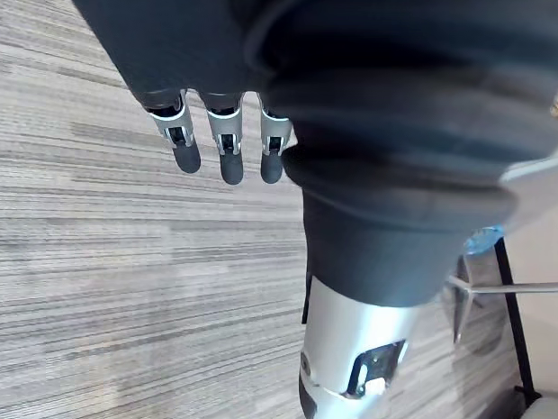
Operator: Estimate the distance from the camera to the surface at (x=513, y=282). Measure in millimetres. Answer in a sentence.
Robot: The surface at (x=513, y=282) lies at roughly 1438 mm from the camera.
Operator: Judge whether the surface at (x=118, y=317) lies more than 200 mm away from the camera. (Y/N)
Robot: Y.
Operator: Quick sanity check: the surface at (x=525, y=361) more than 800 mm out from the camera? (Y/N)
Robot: Y.
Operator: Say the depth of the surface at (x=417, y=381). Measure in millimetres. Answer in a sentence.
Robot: The surface at (x=417, y=381) appears at a camera distance of 878 mm.
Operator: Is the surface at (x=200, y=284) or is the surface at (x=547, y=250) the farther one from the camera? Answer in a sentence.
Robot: Looking at the surface at (x=200, y=284) and the surface at (x=547, y=250), the one further back is the surface at (x=547, y=250).
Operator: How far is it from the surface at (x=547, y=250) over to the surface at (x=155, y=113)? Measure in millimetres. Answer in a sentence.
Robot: Between the surface at (x=547, y=250) and the surface at (x=155, y=113), the distance is 1854 mm.
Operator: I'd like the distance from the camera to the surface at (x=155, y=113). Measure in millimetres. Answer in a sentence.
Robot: The photo places the surface at (x=155, y=113) at a depth of 123 mm.
